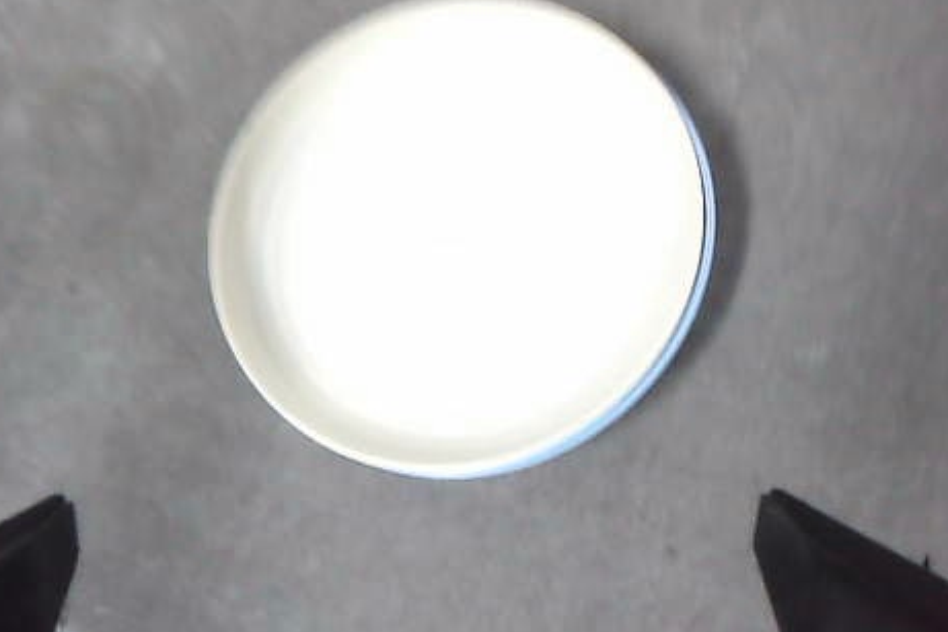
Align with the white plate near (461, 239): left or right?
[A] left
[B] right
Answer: B
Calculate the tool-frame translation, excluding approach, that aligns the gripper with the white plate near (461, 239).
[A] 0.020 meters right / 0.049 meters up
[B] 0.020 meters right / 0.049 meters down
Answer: B
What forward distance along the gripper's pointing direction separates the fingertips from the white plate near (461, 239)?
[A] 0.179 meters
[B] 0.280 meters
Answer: B
